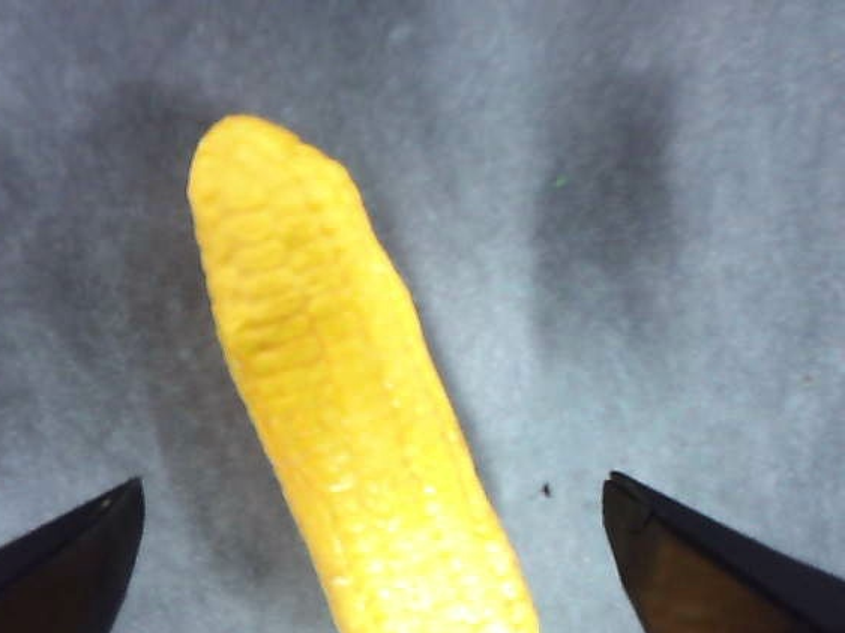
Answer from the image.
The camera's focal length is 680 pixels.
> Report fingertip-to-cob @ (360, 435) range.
0.013 meters
